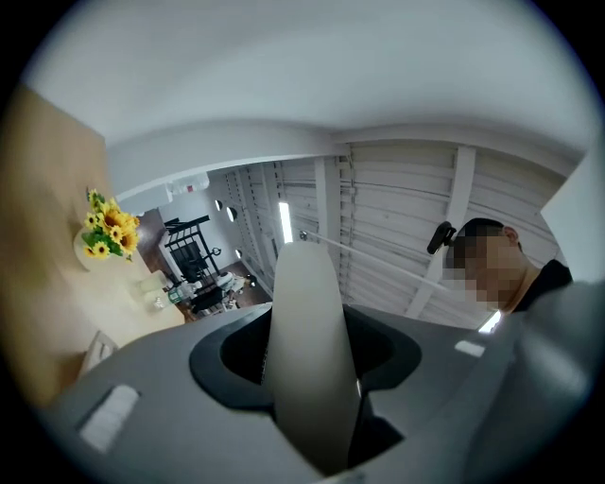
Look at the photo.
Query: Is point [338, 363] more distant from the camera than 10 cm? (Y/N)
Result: N
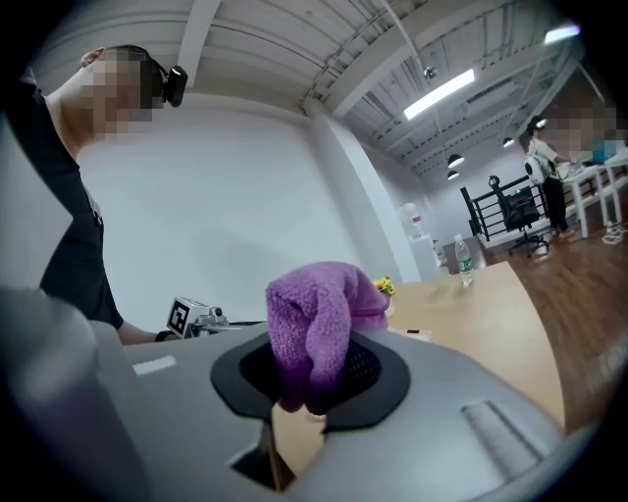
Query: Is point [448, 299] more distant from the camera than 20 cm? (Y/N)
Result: Y
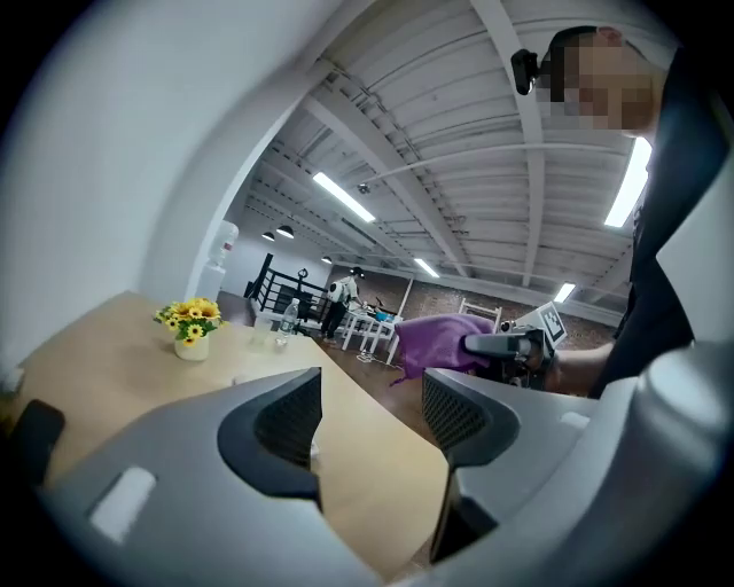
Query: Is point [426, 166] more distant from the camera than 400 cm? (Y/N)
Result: N
